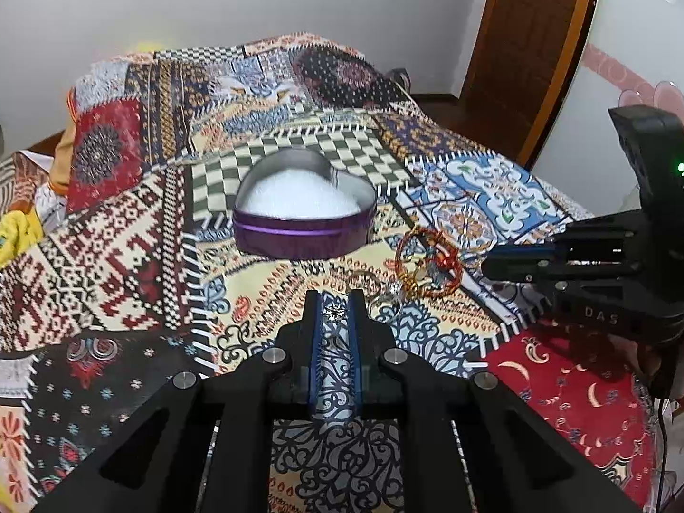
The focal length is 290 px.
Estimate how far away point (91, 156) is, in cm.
36.8
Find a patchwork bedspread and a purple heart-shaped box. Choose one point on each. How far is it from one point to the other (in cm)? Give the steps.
Patchwork bedspread: pixel (144, 289), depth ~ 17.0 cm
Purple heart-shaped box: pixel (297, 240), depth ~ 18.2 cm
Offset in the image plane ~ 11.6 cm
Depth offset = 18.2 - 17.0 = 1.2 cm
Distance = sqrt(offset in the image plane**2 + depth offset**2) = sqrt(11.6**2 + 1.2**2) = 11.7 cm
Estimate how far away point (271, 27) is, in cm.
116.0
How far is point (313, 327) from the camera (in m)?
0.096
